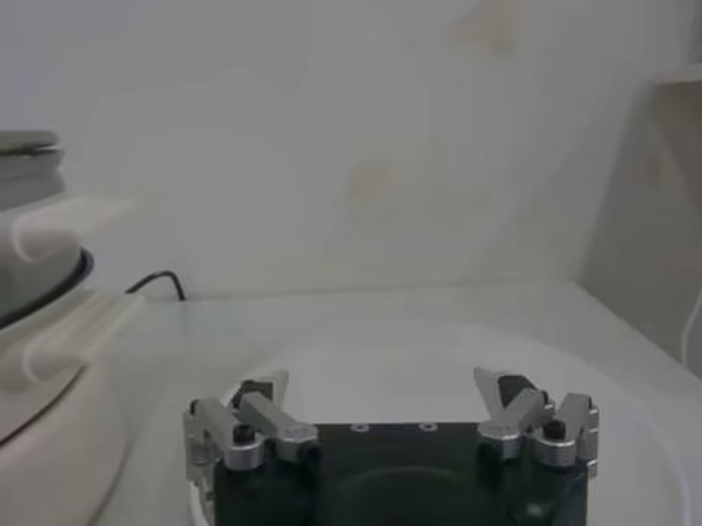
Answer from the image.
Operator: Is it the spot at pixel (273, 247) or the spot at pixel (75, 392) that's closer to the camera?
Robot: spot at pixel (75, 392)
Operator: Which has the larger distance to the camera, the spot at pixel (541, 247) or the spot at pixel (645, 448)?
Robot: spot at pixel (541, 247)
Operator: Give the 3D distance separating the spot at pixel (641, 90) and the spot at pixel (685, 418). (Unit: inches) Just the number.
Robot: 16.1
